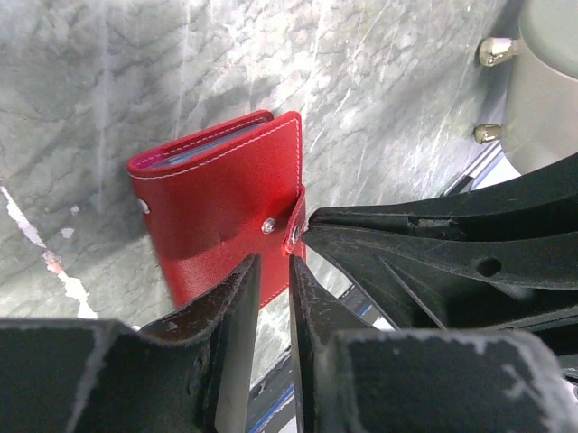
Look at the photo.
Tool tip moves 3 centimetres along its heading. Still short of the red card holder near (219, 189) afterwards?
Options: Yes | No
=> No
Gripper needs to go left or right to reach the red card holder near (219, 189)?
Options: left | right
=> left
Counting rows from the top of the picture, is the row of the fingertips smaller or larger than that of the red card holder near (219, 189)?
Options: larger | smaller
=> larger
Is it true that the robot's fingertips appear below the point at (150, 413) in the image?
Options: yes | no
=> no
